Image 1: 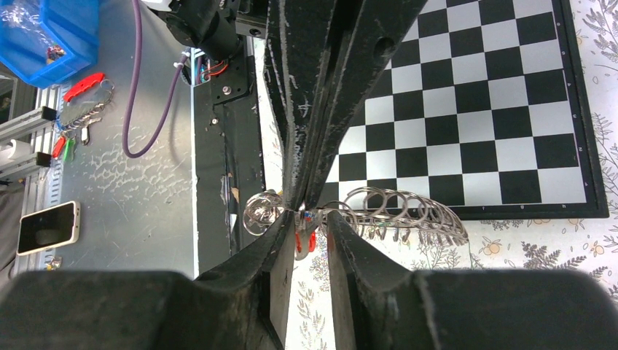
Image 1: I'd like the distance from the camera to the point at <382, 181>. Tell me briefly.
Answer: Around 14.8 in.
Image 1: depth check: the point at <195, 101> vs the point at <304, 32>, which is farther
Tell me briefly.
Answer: The farther one is the point at <195, 101>.
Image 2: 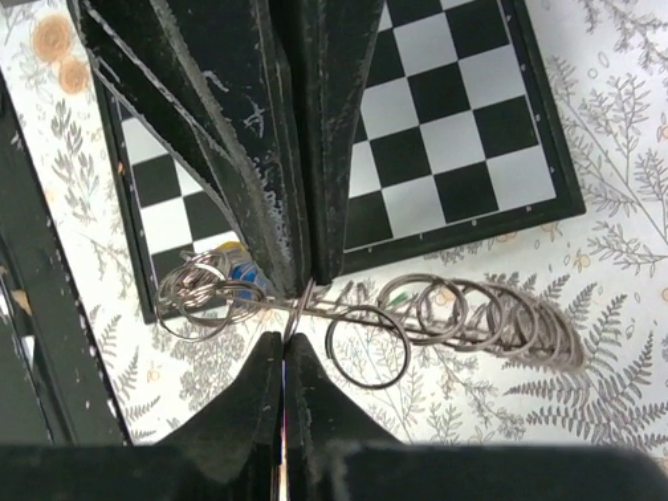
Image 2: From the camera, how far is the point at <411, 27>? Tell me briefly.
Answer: Its depth is about 16.0 in.
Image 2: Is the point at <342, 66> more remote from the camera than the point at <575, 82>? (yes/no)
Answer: no
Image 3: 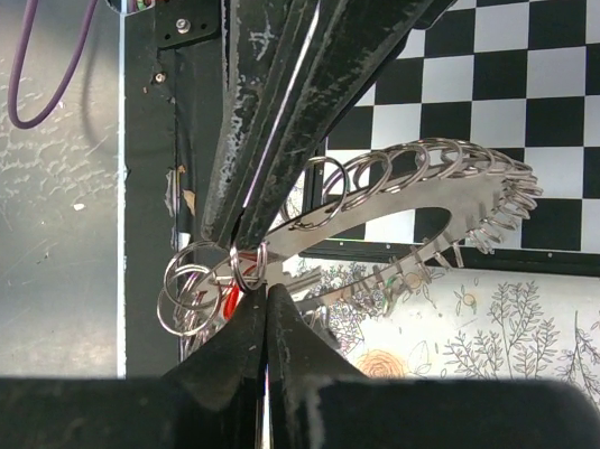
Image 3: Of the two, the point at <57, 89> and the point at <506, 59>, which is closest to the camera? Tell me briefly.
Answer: The point at <506, 59>, I think.
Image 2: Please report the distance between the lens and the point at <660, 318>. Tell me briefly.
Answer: Roughly 15.4 in from the viewpoint.
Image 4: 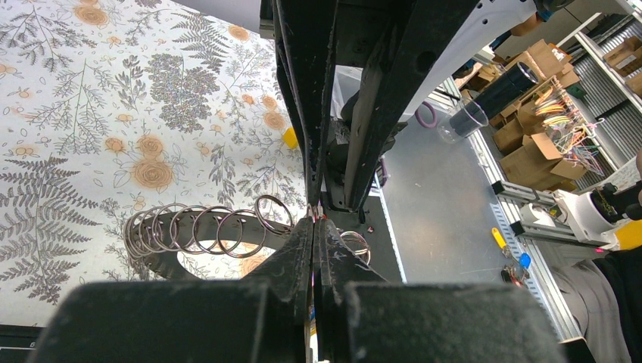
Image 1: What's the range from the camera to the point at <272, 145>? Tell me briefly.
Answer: It's 18.4 in away.
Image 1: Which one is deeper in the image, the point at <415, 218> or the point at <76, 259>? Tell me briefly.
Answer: Looks like the point at <76, 259>.
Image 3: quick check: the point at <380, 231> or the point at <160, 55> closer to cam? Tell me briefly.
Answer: The point at <380, 231>, it seems.
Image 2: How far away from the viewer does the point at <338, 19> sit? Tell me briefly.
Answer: It's about 4.2 in away.
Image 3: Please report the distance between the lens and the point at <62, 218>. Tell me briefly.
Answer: Roughly 19.1 in from the viewpoint.
